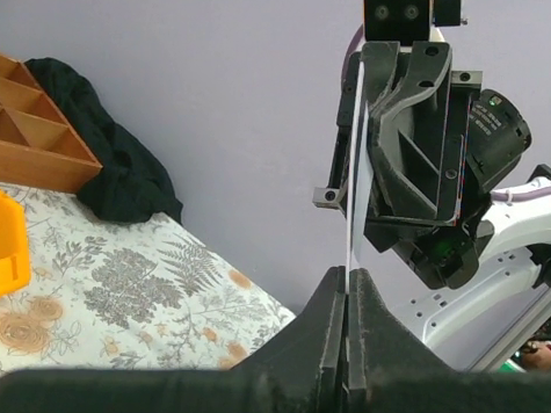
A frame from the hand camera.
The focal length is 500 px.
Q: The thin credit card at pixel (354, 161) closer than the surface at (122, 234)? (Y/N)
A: Y
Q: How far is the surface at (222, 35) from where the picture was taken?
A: 816 millimeters
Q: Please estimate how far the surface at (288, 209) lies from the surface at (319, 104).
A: 181 millimeters
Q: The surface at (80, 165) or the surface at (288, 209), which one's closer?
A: the surface at (80, 165)
